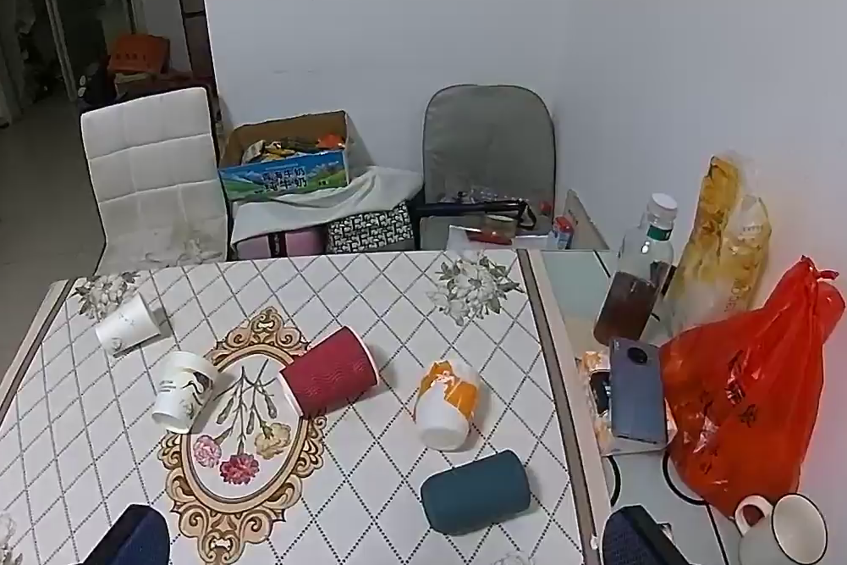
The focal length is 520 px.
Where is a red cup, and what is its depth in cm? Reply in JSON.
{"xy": [335, 370], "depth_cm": 63.7}
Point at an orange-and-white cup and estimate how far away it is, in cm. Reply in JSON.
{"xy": [448, 393], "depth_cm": 60.6}
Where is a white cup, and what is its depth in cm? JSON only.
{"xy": [786, 543], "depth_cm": 45.1}
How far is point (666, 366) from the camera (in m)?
0.64
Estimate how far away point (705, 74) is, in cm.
65.0
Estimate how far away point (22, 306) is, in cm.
195.4
